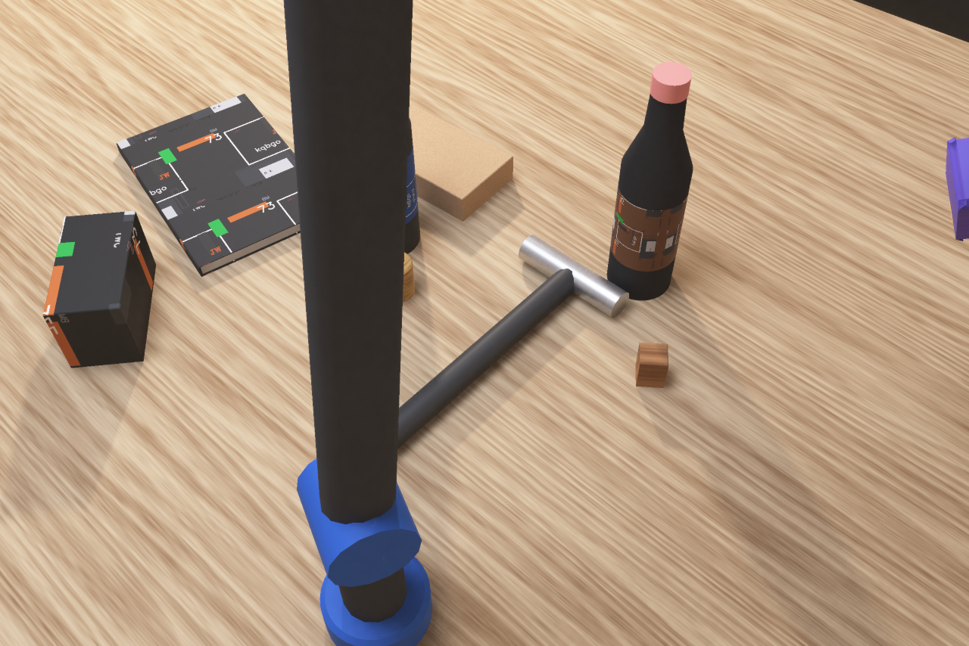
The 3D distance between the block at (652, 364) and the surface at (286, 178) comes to 43cm.
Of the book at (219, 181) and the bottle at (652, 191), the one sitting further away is the book.
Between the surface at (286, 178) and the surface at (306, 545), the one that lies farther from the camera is the surface at (286, 178).
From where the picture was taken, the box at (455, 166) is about 100cm away.
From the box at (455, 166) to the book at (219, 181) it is 24cm.
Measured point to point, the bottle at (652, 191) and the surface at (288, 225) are 36cm apart.
